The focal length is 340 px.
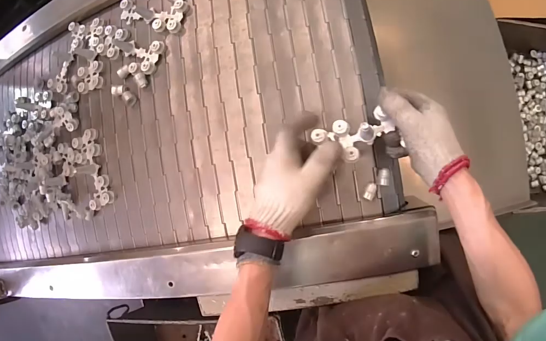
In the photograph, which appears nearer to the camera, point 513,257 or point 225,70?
point 513,257

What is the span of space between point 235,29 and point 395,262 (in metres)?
0.461

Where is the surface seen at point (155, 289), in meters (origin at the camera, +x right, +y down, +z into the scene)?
(-0.218, 0.211, 0.555)

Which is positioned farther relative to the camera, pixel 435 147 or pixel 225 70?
pixel 225 70

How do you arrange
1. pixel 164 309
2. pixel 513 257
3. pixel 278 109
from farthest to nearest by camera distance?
pixel 164 309, pixel 278 109, pixel 513 257

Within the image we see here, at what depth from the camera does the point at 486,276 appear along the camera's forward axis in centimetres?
32.6

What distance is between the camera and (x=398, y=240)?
0.464 meters

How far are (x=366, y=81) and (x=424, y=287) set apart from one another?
1.129 ft

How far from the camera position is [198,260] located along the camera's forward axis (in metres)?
0.533

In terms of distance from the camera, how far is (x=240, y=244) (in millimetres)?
417

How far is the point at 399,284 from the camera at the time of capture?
491 mm

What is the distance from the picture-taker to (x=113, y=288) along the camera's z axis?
0.572 m

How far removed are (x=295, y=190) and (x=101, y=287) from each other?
0.462 m

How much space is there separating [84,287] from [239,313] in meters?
0.420

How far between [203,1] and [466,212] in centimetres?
54.7

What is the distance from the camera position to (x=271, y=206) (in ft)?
1.337

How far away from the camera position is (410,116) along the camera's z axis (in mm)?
390

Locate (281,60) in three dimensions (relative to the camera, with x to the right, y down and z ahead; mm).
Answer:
(10, -179, 525)

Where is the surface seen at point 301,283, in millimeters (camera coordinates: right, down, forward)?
(44, 181, 519)

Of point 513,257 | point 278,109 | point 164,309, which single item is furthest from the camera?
point 164,309

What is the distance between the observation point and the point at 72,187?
2.047 feet

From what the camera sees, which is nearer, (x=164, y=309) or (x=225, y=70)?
(x=225, y=70)

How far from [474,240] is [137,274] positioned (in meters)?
0.548
